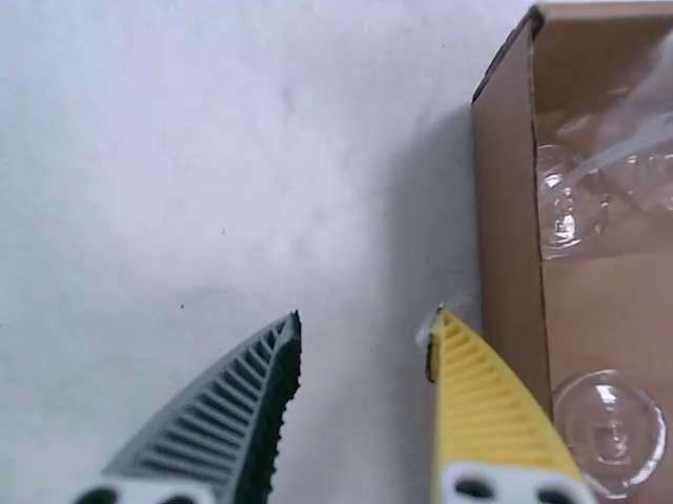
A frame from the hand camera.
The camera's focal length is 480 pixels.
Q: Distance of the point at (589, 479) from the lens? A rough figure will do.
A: 16 centimeters, roughly.
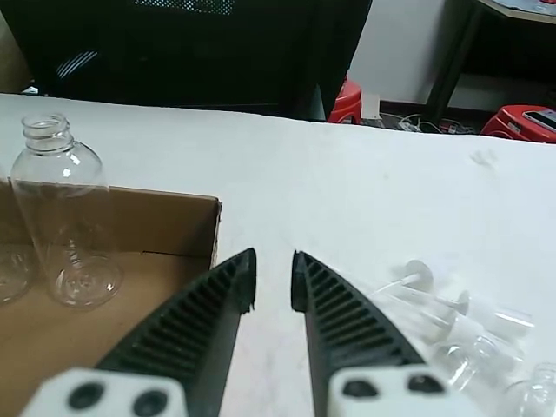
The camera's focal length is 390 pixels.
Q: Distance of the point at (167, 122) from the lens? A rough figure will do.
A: 48 centimeters, roughly.
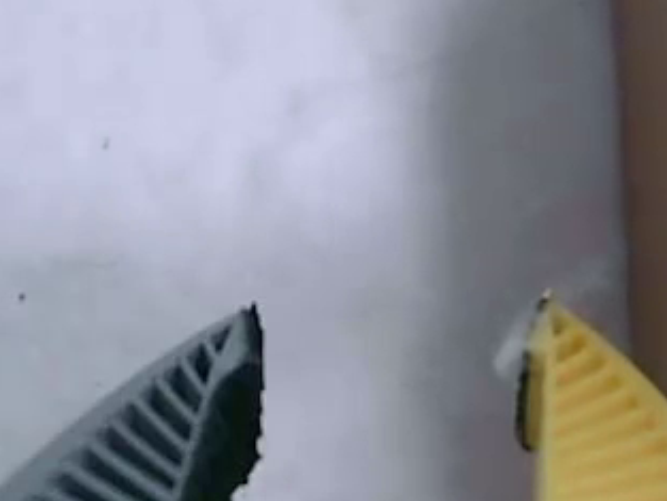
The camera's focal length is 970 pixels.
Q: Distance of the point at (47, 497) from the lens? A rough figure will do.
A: 10 centimeters, roughly.
